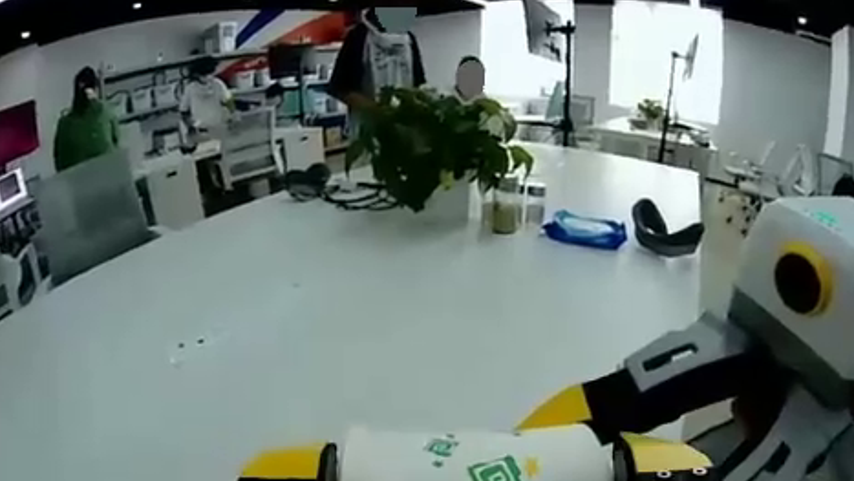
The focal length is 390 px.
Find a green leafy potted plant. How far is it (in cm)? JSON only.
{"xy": [423, 139], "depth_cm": 72.0}
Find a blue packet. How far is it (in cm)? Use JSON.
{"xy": [569, 227], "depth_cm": 80.0}
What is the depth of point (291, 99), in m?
3.514
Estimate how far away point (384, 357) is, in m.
0.465
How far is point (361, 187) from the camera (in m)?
1.149
